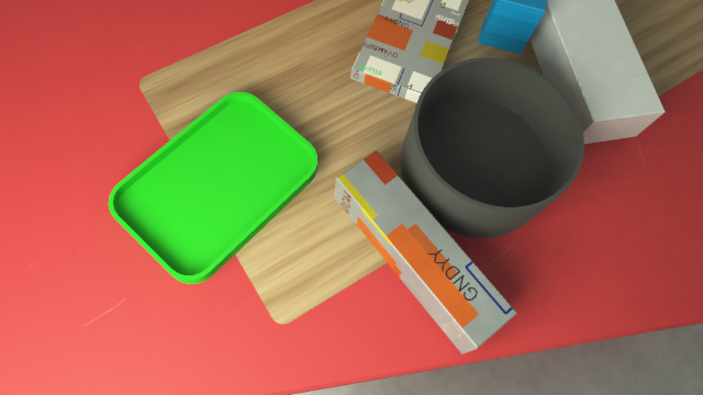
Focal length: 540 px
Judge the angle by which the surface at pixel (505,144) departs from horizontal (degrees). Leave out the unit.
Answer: 0
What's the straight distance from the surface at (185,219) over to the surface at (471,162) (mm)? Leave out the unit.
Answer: 204
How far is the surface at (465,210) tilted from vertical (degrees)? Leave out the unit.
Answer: 0
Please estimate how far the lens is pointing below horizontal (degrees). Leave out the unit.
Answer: 68
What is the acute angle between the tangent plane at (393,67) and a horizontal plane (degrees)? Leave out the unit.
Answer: 0
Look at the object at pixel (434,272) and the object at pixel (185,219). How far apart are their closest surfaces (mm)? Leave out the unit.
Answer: 20
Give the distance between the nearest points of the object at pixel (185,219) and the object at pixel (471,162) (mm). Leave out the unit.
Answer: 60
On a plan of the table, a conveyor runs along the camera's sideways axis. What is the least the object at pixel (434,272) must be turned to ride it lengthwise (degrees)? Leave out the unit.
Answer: 52
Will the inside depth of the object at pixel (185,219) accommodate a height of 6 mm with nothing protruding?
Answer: yes
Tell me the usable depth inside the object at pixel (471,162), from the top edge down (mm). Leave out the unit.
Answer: 47
